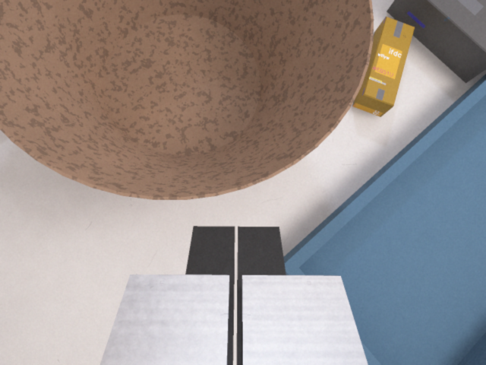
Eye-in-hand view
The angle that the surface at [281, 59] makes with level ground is 62°.
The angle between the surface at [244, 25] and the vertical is 29°.
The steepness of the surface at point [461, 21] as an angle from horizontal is 0°.
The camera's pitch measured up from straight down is 14°.
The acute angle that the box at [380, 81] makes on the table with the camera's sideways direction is 71°.
